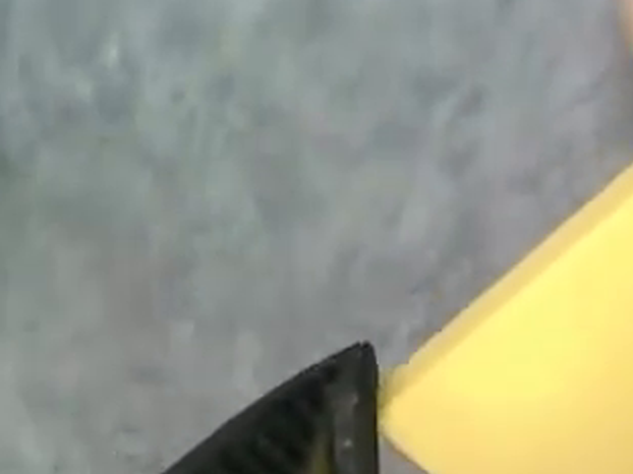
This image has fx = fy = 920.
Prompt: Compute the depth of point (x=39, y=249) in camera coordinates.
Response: 17.6 centimetres.

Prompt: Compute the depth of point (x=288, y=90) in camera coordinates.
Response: 15.9 centimetres.

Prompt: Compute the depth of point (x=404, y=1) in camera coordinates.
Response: 15.1 centimetres.

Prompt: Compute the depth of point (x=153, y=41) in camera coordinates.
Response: 15.6 centimetres.

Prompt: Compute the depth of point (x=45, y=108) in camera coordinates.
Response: 16.3 centimetres.

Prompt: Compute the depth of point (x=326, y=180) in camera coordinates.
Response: 16.8 centimetres.

